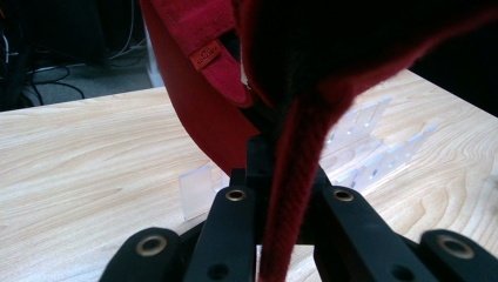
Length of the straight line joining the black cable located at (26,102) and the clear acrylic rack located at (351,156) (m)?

1.535

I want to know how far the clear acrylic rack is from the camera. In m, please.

0.339

